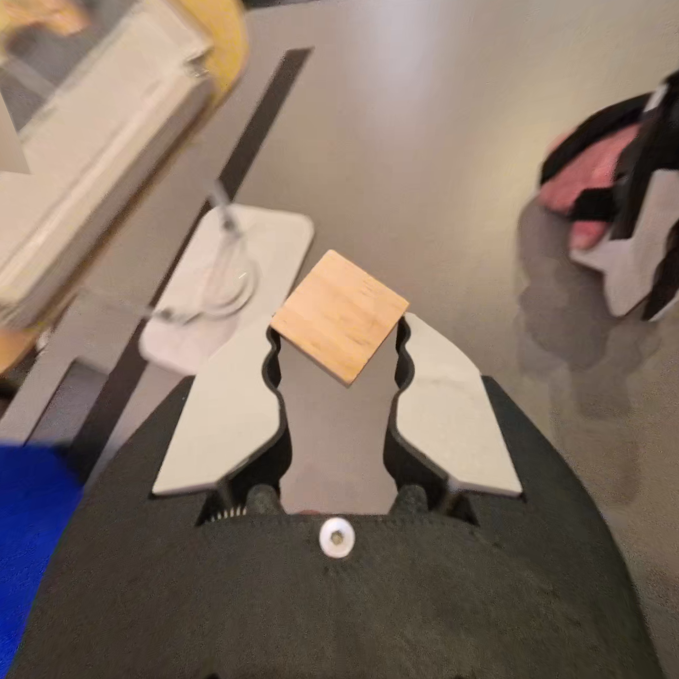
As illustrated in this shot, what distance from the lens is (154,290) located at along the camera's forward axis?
377 mm

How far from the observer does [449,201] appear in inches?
12.17

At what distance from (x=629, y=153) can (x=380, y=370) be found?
223 mm

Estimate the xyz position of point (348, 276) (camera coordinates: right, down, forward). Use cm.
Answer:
(0.4, -2.6, 11.6)

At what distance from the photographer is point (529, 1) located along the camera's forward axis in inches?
14.48

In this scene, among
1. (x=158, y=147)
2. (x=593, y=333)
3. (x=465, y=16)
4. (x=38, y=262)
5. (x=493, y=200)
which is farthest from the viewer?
(x=465, y=16)

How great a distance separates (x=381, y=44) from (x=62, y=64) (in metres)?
0.427

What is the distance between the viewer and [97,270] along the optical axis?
1.368 ft

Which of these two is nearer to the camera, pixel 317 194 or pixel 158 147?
pixel 158 147

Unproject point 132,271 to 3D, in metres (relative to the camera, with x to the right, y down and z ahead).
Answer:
(-0.290, -0.095, 0.399)

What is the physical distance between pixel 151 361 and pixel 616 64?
2.038 feet

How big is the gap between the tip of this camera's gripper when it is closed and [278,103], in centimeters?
45.7

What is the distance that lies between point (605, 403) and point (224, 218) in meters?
0.400

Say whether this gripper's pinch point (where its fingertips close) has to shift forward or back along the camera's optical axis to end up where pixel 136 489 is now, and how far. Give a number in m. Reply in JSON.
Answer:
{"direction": "back", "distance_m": 0.083}

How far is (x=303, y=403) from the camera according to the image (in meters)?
0.283

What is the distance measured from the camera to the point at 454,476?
0.203ft

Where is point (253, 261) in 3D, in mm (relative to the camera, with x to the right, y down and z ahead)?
(-105, -94, 346)

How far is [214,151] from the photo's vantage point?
43.3cm

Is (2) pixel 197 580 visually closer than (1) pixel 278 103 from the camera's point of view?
Yes

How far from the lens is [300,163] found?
38.1 cm

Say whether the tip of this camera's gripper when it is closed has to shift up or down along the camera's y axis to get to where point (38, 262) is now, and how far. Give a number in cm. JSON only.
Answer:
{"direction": "up", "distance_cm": 3.2}

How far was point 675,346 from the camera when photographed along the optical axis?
0.729ft

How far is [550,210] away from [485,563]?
1.108 ft

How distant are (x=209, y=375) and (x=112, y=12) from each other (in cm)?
24.5

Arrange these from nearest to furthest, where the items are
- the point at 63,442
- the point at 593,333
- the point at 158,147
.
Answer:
the point at 158,147 < the point at 593,333 < the point at 63,442

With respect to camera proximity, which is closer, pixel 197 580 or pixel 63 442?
pixel 197 580

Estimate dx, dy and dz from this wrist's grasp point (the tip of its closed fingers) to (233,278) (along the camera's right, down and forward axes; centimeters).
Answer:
(-12.5, -6.1, 19.3)
